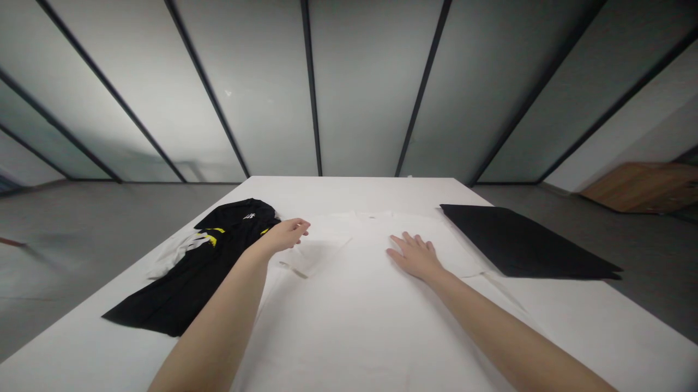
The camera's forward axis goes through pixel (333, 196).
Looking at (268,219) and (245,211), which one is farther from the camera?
(245,211)

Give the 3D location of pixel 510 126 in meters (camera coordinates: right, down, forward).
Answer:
(1.934, -1.020, 1.853)

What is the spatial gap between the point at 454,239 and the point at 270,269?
0.569m

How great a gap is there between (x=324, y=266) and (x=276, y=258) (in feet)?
0.455

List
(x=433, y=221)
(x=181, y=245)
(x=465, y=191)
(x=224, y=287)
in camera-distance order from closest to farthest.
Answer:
(x=224, y=287) < (x=181, y=245) < (x=433, y=221) < (x=465, y=191)

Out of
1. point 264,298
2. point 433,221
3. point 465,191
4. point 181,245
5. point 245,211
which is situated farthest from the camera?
point 465,191

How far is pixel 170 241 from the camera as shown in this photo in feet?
1.747

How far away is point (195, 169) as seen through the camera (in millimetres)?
2551

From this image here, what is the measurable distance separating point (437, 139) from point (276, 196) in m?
2.038

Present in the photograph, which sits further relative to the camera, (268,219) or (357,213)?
(357,213)

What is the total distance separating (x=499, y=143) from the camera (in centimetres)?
201.7

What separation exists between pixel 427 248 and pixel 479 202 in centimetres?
48.5

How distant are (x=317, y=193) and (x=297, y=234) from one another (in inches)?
16.48

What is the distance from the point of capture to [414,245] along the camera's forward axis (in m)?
0.494

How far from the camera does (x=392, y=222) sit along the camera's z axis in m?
0.619

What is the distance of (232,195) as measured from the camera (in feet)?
2.750

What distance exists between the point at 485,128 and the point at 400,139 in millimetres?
937

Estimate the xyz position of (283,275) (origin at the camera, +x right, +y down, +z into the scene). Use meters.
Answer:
(-0.128, 0.264, 0.431)

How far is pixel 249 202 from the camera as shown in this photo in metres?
0.760

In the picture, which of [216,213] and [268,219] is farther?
[216,213]

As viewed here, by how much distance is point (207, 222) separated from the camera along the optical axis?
0.620 metres

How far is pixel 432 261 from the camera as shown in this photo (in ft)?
1.393

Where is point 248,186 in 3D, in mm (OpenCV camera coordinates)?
(-455, -72, 905)
